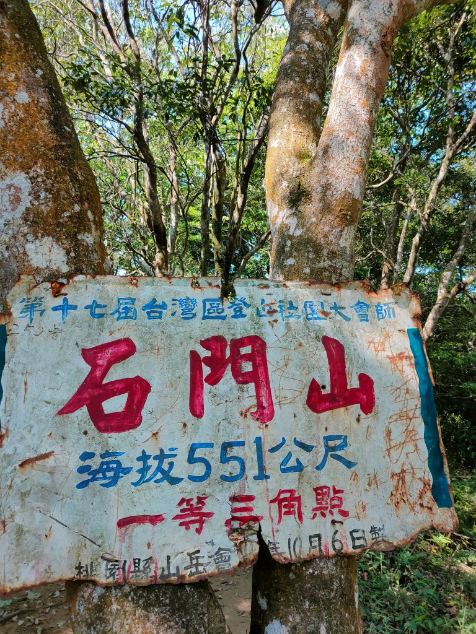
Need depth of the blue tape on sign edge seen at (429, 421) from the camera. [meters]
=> 0.682 m.
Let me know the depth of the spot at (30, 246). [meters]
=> 0.632 m.
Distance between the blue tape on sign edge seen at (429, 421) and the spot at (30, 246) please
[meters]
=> 0.556 m.
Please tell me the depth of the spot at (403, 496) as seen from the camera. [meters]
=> 0.654 m.
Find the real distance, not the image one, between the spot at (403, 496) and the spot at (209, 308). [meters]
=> 0.343 m.
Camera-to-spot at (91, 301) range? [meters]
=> 0.654 m.
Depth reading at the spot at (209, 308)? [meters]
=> 0.677 m.
